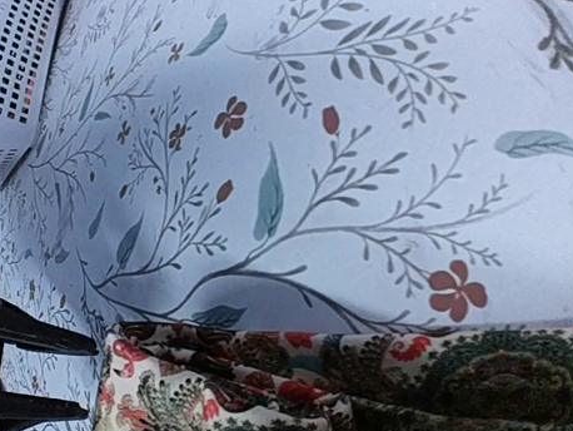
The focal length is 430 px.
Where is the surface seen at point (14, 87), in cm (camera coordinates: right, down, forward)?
(-25.2, -12.3, 33.0)

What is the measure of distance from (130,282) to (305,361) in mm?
113

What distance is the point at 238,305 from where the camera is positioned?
0.140m

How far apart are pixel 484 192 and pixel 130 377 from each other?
0.098 metres

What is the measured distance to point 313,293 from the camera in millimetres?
121

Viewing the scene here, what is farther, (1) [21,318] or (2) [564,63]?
(1) [21,318]

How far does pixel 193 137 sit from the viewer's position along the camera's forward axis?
17.4cm

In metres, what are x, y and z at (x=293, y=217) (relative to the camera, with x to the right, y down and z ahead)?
(0.002, 0.001, 0.130)

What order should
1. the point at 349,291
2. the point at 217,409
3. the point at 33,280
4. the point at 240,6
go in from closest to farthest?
the point at 217,409, the point at 349,291, the point at 240,6, the point at 33,280

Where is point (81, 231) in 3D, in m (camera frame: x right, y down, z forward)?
(-0.125, 0.009, 0.241)

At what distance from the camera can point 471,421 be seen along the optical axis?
0.248 feet

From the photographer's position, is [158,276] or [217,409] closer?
[217,409]

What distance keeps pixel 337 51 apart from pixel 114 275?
0.150 m

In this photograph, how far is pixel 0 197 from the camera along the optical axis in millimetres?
460

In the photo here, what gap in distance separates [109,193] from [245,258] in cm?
11.9

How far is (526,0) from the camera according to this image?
0.089 meters

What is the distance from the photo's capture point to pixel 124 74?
0.780 ft

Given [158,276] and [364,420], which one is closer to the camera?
[364,420]

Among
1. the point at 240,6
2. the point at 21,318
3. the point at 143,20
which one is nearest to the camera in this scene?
the point at 21,318

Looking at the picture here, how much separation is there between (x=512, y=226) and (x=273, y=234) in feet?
0.239

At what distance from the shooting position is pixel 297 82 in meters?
0.139

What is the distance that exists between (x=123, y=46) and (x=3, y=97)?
6.47 inches

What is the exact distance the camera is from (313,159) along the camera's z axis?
128 mm
